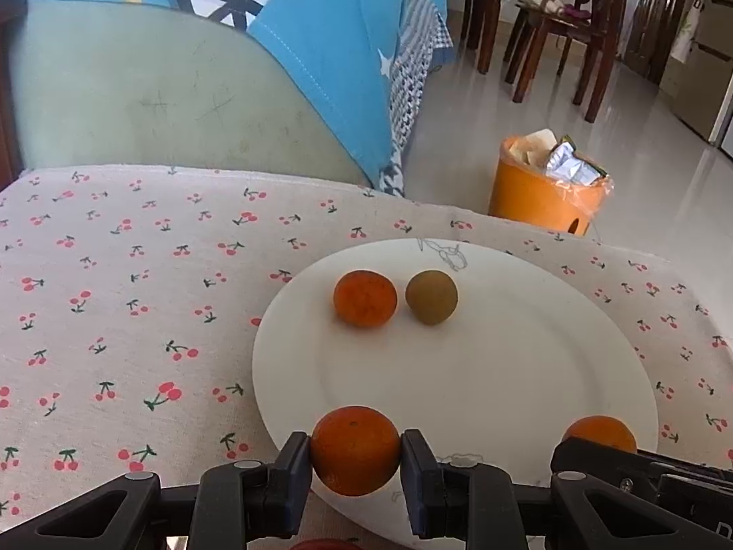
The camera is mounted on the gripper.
In a selfie-style mirrored version of this photo, is the orange bin located at 524,194 on the right side? no
As a diptych made by cutting this image in two, which panel shows the part of the white plate located at 494,384, right or left? right
